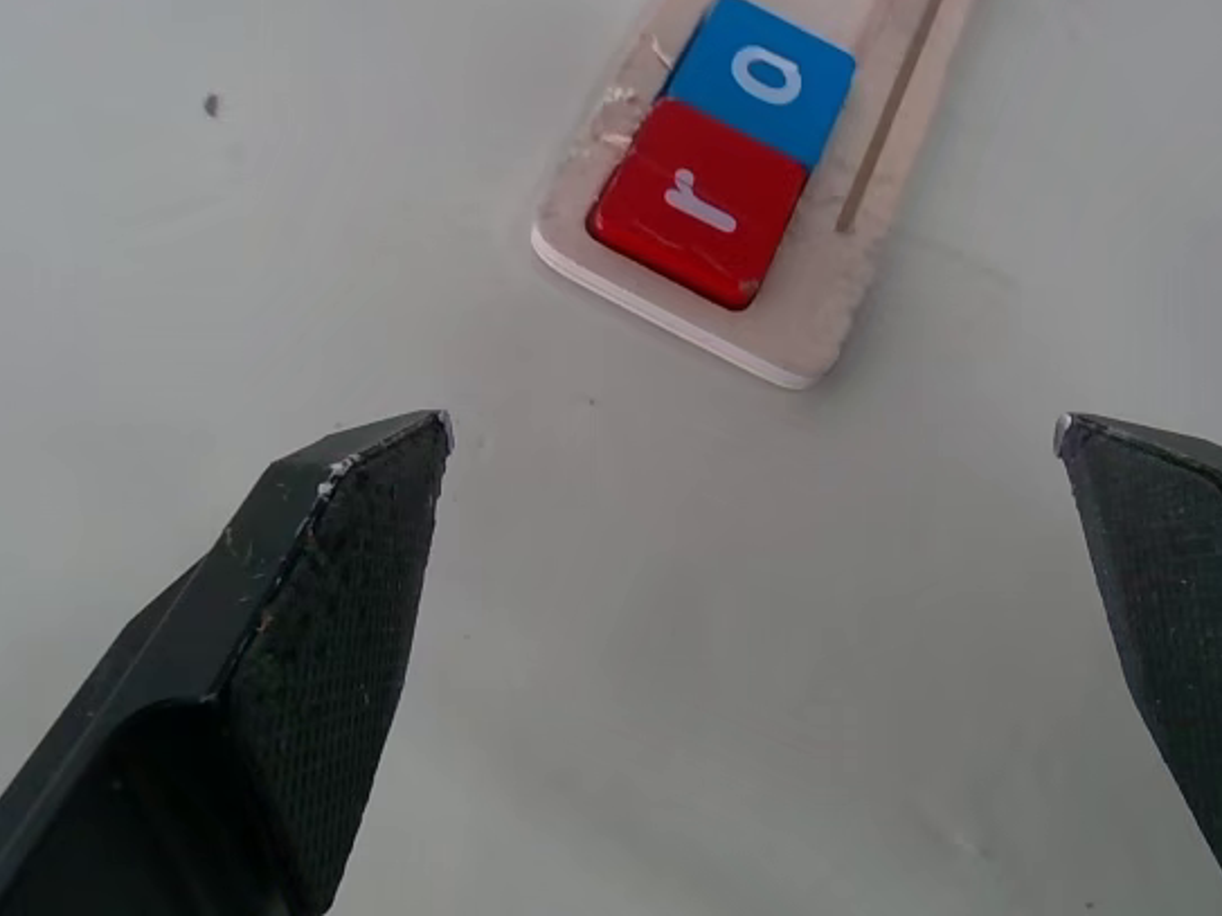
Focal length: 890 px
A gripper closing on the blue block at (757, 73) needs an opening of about 3.3 centimeters.
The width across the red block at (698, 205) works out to 3.2 centimeters.
